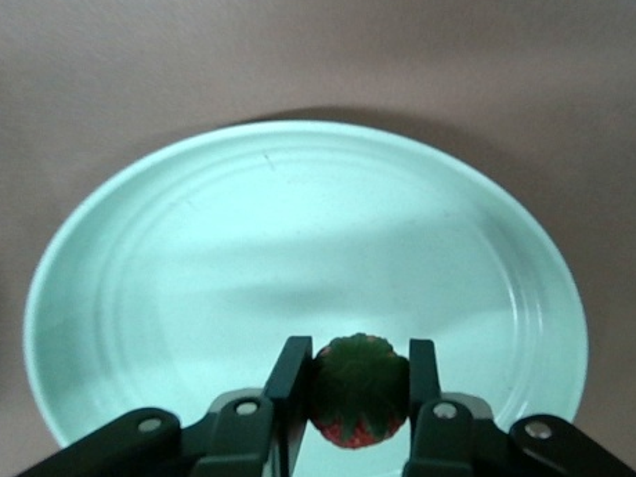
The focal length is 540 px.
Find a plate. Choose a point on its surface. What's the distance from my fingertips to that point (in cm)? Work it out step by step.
Where the fingertips would meet: pixel (359, 389), depth ≈ 16.4 cm
Plate: pixel (252, 235), depth ≈ 19.4 cm
Forward = object depth - fingertip depth = 19.4 - 16.4 = 3.0 cm
Right of the fingertips ≈ -4.1 cm
Down from the fingertips ≈ -4.5 cm
Total distance = sqrt(forward^2 + right^2 + down^2) = sqrt(3.0^2 + (-4.1)^2 + (-4.5)^2) = 6.8 cm
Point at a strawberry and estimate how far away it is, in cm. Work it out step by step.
Location: (358, 391)
Edges: (358, 333), (358, 447)
Size in pixels = 447 - 333 = 114 px
Physical size ≈ 3.0 cm
Depth = focal length * physical size / size in pixels = 540 * 3.0 / 114 = 14.2 cm
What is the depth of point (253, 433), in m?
0.11
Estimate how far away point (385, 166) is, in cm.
18.3
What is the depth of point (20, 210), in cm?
19.3
